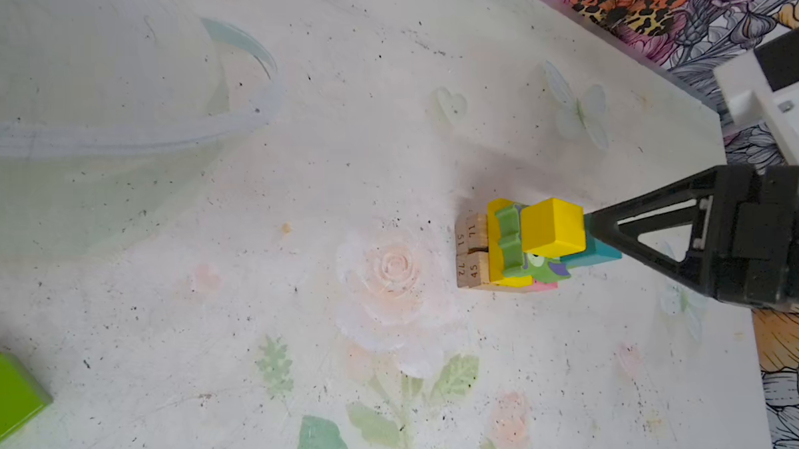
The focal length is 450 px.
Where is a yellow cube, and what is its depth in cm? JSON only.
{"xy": [554, 237], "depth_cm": 29.5}
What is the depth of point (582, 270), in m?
0.446
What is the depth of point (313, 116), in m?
0.328
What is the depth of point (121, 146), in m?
0.260
